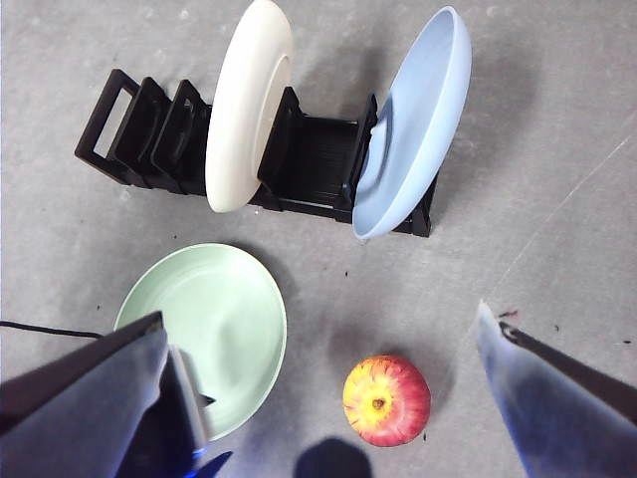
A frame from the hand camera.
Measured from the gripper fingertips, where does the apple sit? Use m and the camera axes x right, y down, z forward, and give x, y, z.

(0.047, 0.096, 0.220)

